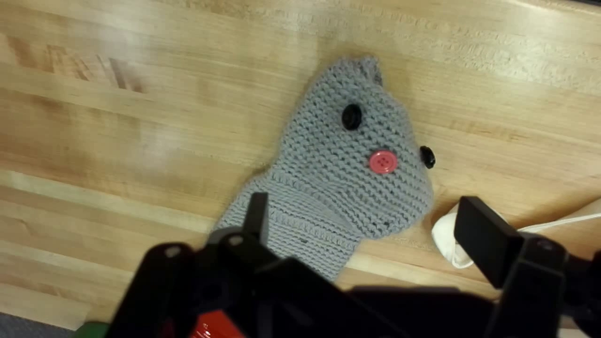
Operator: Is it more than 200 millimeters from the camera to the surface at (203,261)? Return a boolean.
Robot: False
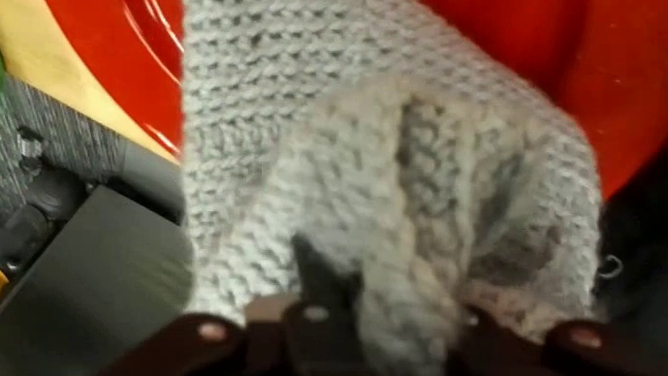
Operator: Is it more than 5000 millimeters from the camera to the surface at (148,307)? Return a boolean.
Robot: False
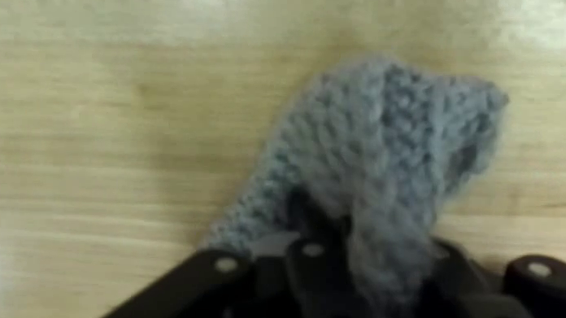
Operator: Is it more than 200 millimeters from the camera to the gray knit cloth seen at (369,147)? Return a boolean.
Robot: False
